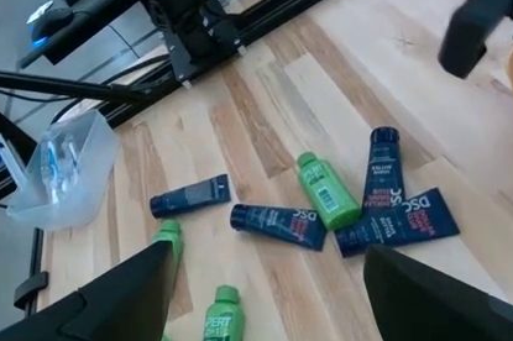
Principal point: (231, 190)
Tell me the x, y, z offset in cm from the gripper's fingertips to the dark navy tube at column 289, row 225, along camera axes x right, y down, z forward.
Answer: (4.9, 1.7, 30.8)
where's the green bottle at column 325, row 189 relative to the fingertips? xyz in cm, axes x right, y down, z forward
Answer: (8.5, -2.0, 30.1)
